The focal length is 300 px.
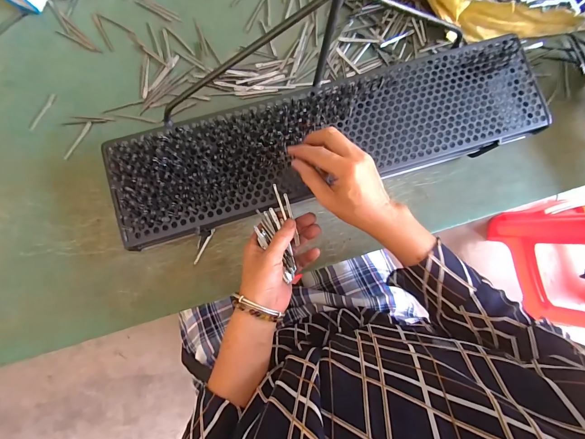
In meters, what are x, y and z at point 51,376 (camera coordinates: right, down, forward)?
(-0.818, 0.534, 1.009)

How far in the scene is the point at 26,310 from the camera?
0.430 metres

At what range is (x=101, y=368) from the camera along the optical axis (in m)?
0.974

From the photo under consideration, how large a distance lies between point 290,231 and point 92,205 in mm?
318

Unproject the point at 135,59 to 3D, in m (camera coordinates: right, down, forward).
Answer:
(-0.247, -0.252, 0.469)

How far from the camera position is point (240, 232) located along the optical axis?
0.450m

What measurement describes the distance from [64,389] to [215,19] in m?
1.282

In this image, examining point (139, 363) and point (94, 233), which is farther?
point (139, 363)

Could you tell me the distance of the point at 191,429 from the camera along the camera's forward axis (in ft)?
1.000

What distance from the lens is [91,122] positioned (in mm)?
454

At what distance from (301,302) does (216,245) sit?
0.578 feet

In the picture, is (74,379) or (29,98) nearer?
(29,98)

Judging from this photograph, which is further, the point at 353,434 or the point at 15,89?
the point at 15,89

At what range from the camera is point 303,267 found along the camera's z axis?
1.231 feet

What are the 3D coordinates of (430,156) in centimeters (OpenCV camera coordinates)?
(19.1, -8.7, 40.9)

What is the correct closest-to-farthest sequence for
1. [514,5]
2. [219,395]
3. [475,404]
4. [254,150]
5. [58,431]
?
[475,404] → [219,395] → [254,150] → [514,5] → [58,431]

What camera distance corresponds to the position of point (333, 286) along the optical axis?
1.655 ft

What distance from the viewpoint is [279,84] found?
1.560 feet

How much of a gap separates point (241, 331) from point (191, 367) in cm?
23.6

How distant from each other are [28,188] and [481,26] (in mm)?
761

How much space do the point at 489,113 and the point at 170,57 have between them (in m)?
0.490

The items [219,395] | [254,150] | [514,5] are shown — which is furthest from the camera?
[514,5]

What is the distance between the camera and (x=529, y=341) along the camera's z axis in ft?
0.951
